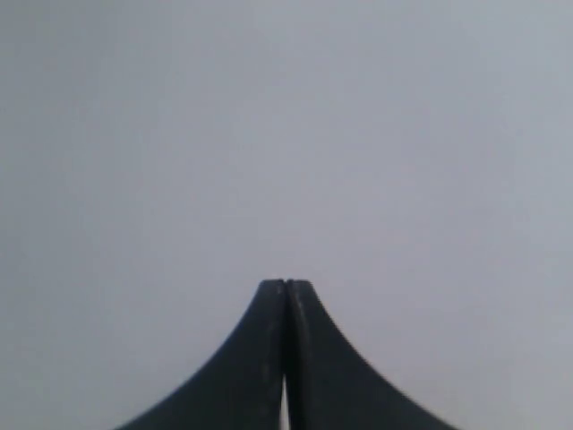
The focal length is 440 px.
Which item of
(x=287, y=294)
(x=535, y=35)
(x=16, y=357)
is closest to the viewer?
(x=287, y=294)

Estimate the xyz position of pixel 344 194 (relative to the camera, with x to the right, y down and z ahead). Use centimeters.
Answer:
(7.7, 0.0, 56.9)

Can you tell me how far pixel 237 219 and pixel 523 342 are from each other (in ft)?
1.388

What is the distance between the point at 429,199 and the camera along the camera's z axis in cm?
56.7

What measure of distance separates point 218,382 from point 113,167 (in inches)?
21.20

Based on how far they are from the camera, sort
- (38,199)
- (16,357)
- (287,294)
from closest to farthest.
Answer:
(287,294), (38,199), (16,357)

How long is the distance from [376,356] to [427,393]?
0.303 feet

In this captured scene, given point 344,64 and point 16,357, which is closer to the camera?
point 344,64

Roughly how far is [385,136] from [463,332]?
0.289m

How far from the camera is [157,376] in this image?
0.619 m

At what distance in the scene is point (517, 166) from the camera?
21.91 inches

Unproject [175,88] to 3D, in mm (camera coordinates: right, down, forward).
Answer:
(-135, -132, 545)

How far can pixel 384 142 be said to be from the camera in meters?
0.560

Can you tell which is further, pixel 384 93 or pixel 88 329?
pixel 88 329

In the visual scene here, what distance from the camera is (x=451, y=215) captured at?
0.571 metres

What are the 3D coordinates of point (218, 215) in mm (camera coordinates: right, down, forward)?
(-86, 27, 577)

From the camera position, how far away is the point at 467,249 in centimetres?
58.1

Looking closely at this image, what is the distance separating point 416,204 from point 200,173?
0.921ft

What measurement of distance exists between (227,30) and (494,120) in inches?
13.55

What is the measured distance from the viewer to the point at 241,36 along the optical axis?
533 mm

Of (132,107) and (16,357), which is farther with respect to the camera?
(16,357)

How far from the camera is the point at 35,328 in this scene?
60.2cm

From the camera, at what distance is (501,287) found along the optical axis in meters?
0.591
